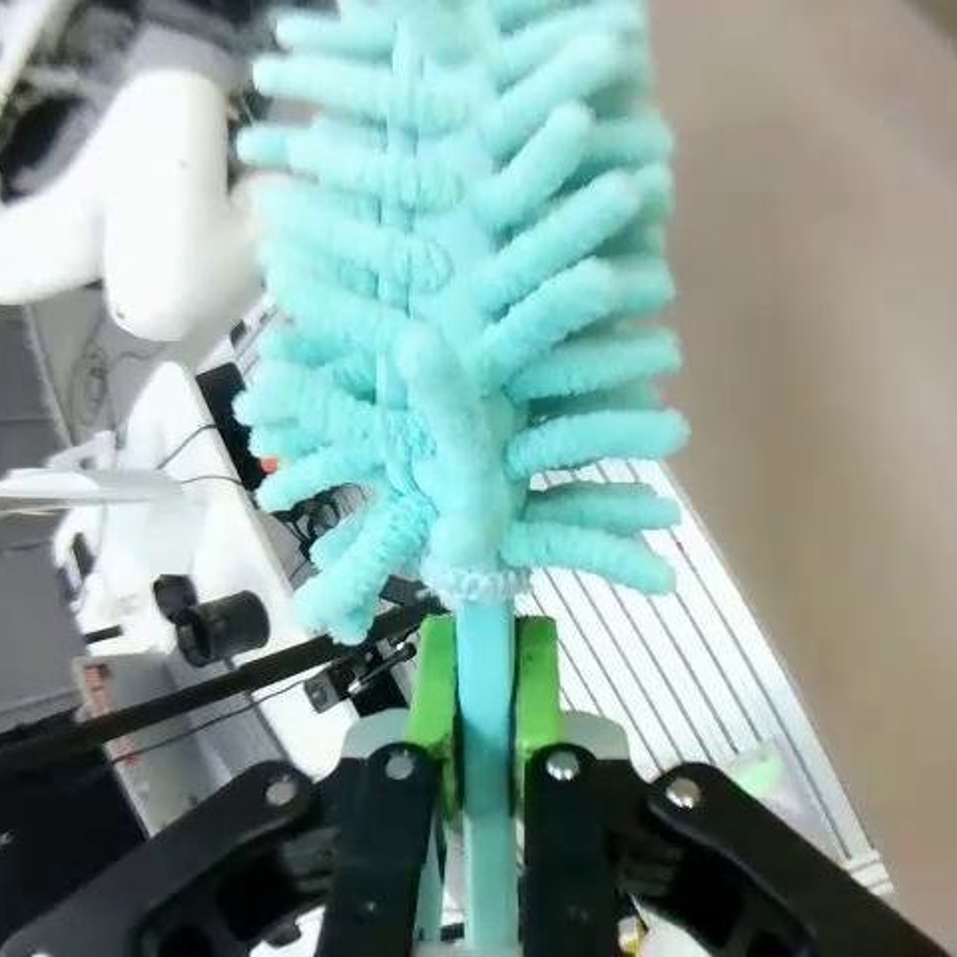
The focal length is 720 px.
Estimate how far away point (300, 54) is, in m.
0.11
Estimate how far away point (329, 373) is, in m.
0.11
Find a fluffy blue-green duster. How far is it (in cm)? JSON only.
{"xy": [461, 258], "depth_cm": 9.5}
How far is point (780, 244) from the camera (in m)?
0.50
